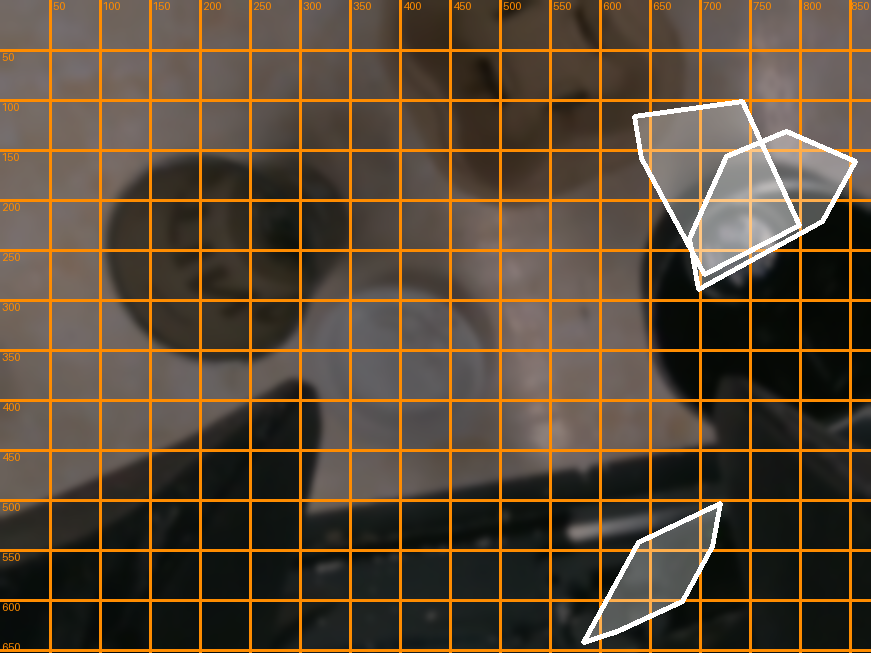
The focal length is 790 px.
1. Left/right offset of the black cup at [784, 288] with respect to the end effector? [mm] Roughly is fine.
It comes to 111 mm right.
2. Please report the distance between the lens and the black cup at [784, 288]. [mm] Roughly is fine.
The camera is 342 mm from the black cup at [784, 288].
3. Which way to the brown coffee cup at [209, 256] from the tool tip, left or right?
Left, no doubt.
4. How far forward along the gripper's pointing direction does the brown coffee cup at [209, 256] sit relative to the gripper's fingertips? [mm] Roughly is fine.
Approximately 178 mm.
